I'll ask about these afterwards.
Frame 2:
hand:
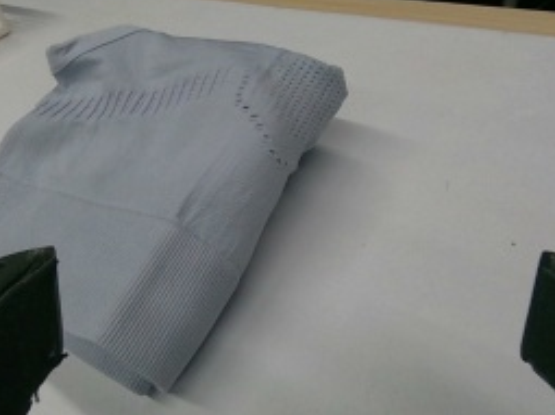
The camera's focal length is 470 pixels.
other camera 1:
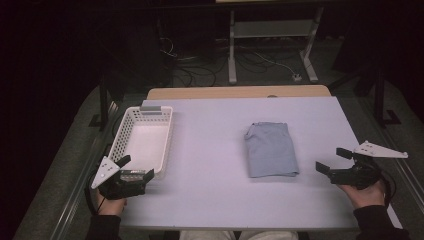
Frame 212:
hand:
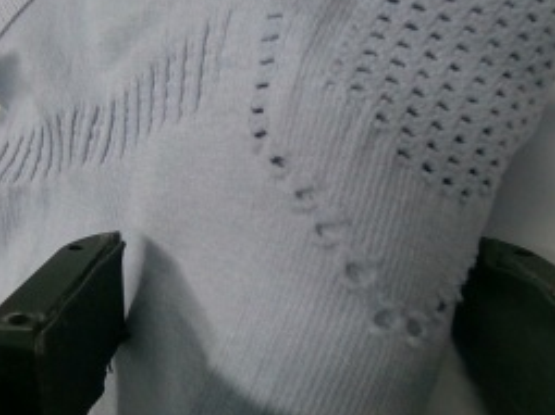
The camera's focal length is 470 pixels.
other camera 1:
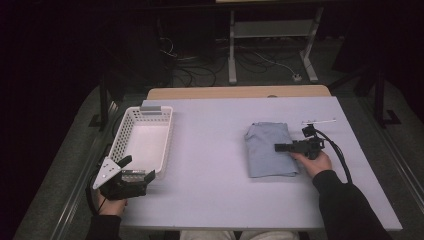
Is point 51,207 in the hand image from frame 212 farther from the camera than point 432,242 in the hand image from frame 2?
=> No.
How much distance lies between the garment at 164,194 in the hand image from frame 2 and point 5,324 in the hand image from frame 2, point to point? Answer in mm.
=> 131
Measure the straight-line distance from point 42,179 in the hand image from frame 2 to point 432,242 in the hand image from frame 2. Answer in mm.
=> 192
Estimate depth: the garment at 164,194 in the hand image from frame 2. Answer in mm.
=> 196
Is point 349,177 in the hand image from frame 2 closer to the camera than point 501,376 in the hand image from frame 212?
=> No.
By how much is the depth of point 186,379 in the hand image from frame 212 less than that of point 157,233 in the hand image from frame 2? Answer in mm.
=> 118
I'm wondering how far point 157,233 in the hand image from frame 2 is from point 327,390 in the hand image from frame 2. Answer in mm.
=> 88
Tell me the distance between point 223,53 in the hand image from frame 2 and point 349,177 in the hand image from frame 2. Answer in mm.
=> 93
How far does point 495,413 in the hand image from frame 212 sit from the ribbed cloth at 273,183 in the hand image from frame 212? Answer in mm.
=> 70
